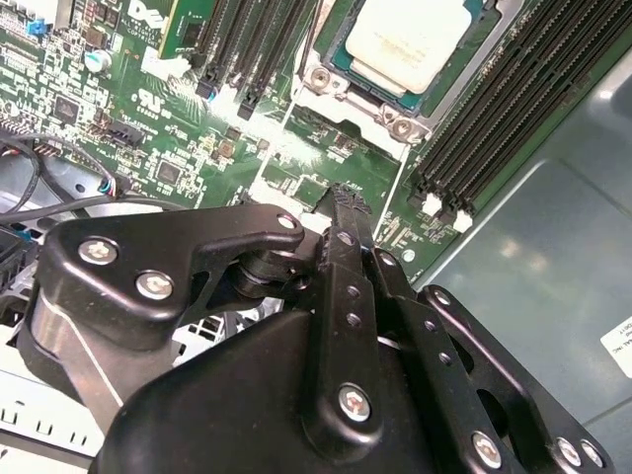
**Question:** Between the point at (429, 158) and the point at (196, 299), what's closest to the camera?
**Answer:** The point at (196, 299).

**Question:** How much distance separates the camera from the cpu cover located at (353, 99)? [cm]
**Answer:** Approx. 18.4 centimetres.

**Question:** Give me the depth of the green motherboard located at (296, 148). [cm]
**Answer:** Approx. 20.6 centimetres.

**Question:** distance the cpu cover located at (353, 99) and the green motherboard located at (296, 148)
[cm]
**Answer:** Approx. 4.0 centimetres.

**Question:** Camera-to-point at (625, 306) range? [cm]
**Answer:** Approx. 12.8 centimetres.

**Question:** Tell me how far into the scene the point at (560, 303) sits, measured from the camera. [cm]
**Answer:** Approx. 15.2 centimetres.

